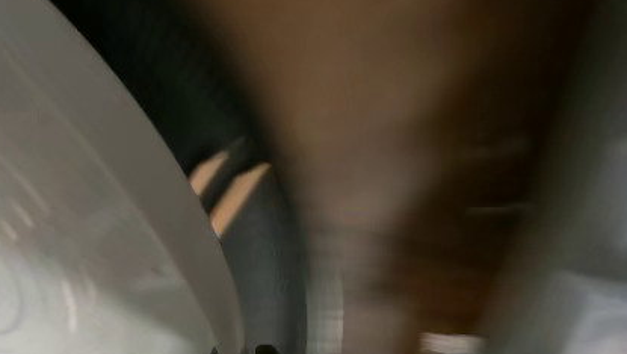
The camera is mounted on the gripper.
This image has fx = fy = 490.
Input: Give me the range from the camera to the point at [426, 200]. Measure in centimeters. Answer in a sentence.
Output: The distance from the camera to the point at [426, 200] is 19 centimeters.
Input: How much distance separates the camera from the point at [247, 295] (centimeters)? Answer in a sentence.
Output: The camera is separated from the point at [247, 295] by 20 centimeters.
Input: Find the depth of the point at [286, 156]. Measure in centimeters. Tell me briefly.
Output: The scene depth at the point at [286, 156] is 19 centimeters.
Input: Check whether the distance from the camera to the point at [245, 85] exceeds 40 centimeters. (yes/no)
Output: No.
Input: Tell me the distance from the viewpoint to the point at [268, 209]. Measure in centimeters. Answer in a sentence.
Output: The distance from the camera to the point at [268, 209] comes out to 19 centimeters.
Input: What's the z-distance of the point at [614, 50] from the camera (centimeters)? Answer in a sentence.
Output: The camera is separated from the point at [614, 50] by 17 centimeters.
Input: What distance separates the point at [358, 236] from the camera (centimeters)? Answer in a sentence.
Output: By my estimate, the point at [358, 236] is 20 centimeters from the camera.
